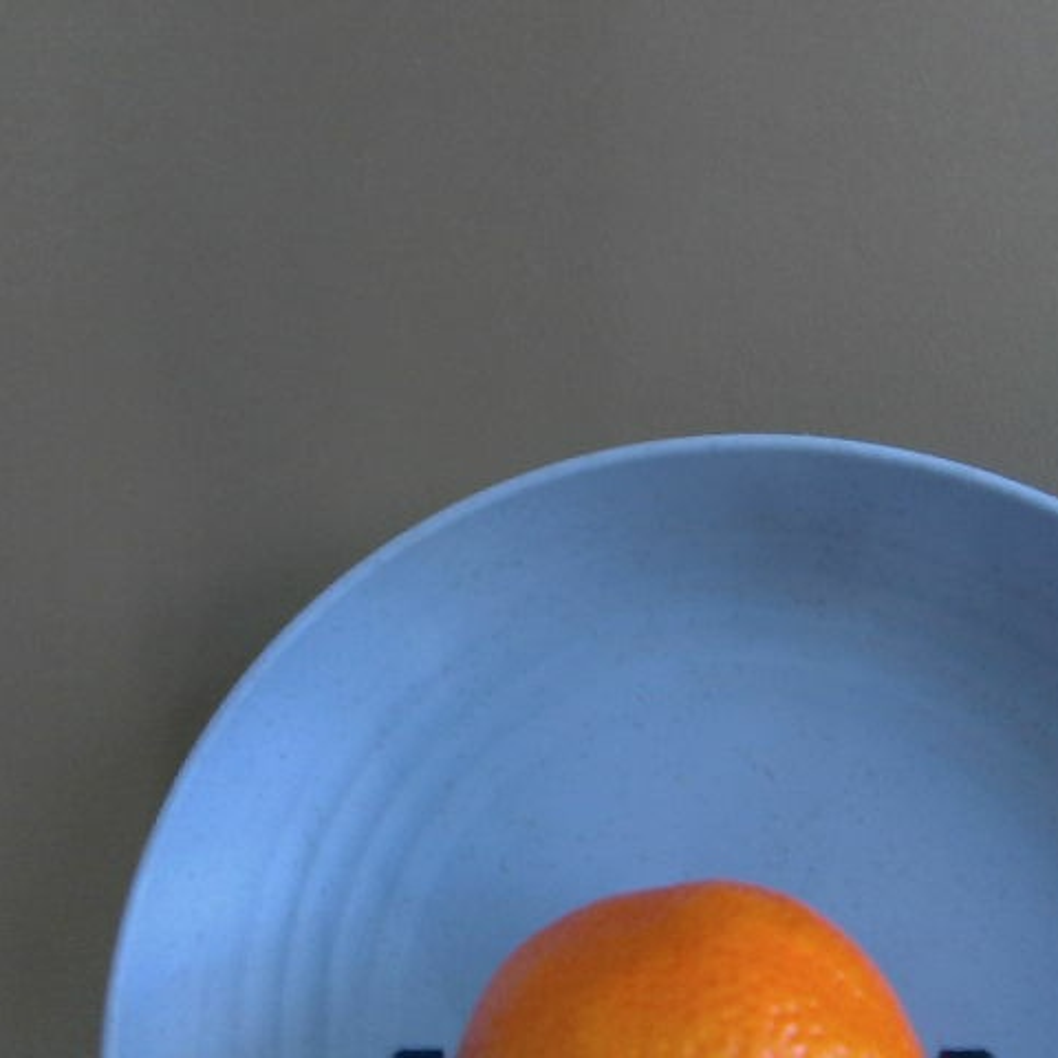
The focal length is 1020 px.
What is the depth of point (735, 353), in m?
0.20
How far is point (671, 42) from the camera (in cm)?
20.1
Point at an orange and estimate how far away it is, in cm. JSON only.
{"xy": [688, 970], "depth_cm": 13.5}
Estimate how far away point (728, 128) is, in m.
0.20
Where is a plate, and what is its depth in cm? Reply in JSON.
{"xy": [772, 662], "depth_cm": 18.8}
